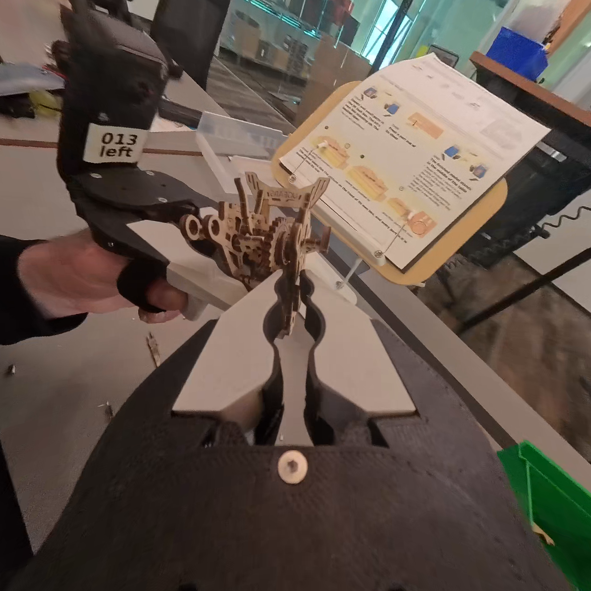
Which of these is closer to the viewer: the spot at pixel (272, 347) or the spot at pixel (27, 154)? Use a full sentence.

Looking at the spot at pixel (272, 347) and the spot at pixel (27, 154), the camera sits closer to the spot at pixel (272, 347).

Which is further off, the spot at pixel (554, 27) or the spot at pixel (359, 286)? Use a full sentence.

Of the spot at pixel (554, 27) and the spot at pixel (359, 286), the camera is farther from the spot at pixel (554, 27).

The spot at pixel (343, 34): more than 300 inches from the lens or not?

no

